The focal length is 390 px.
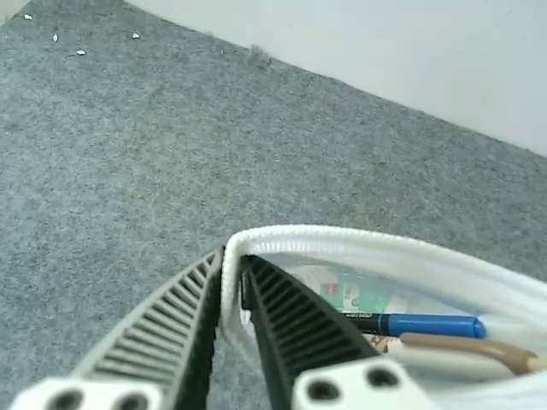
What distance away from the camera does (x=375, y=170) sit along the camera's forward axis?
0.35 meters

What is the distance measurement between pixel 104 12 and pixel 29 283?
1.005ft

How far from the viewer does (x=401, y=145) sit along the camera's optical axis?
0.37 m

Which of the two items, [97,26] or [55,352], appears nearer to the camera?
[55,352]

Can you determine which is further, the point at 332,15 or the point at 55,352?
the point at 332,15

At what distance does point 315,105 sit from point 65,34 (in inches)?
10.72

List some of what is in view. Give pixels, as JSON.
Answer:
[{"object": "blue pen", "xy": [427, 325]}]

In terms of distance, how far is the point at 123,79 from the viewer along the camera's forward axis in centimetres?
38.2

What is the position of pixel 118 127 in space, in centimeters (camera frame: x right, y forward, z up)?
(-14.1, 35.5, 7.4)

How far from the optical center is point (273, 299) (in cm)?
10.8

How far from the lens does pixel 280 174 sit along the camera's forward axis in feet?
1.13

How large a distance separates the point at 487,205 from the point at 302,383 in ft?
1.08

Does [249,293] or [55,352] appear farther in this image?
[55,352]

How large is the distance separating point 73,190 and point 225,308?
0.26 meters

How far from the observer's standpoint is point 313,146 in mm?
362

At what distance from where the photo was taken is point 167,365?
0.08 meters

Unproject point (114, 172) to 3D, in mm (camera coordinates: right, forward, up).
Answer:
(-135, 333, 30)

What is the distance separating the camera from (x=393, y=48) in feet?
1.27
